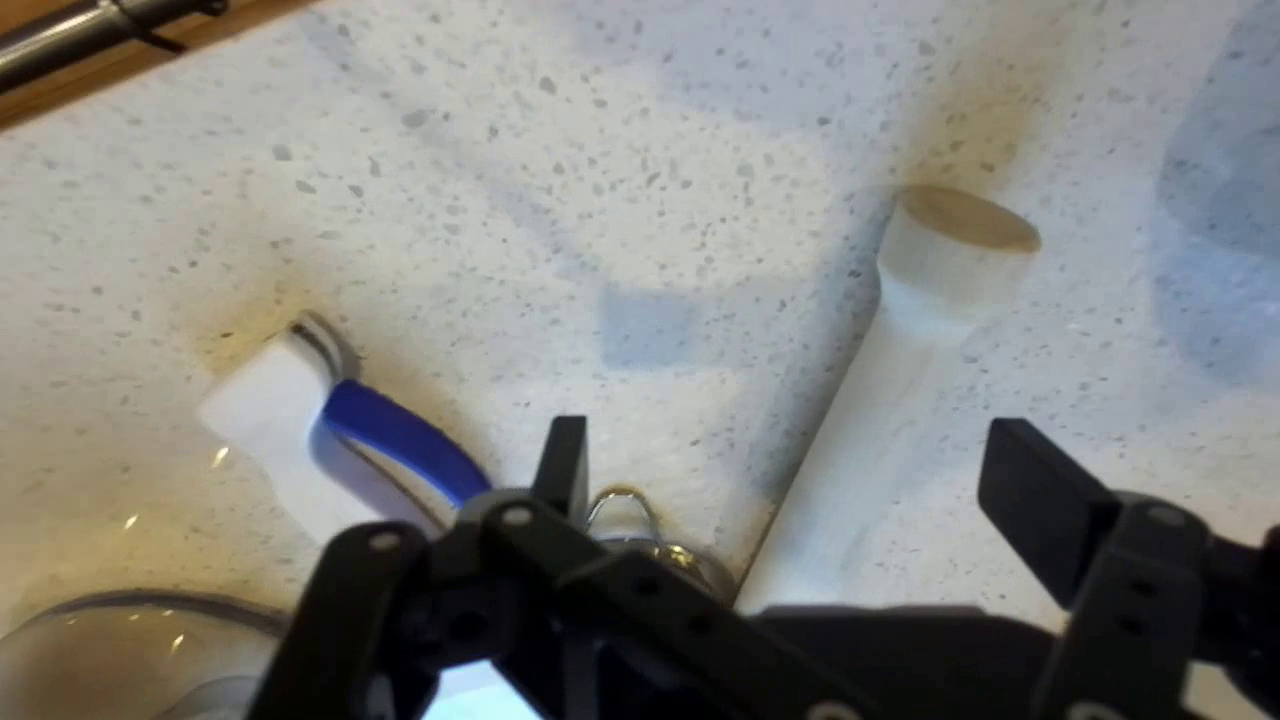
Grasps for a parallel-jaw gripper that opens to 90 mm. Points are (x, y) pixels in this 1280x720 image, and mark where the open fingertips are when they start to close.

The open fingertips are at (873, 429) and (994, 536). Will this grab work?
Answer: No

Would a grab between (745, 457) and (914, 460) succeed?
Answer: Yes

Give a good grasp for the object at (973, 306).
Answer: [[759, 426], [927, 432]]

